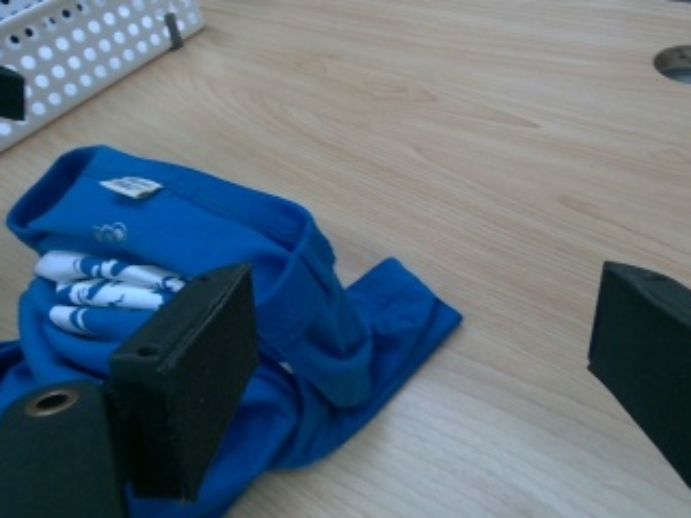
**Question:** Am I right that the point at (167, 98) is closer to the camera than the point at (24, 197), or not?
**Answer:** Nope

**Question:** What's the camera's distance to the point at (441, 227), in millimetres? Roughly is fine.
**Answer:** 238

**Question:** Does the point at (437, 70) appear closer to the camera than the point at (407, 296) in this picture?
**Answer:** Nope

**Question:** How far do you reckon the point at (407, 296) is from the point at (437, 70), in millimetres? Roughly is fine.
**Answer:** 203

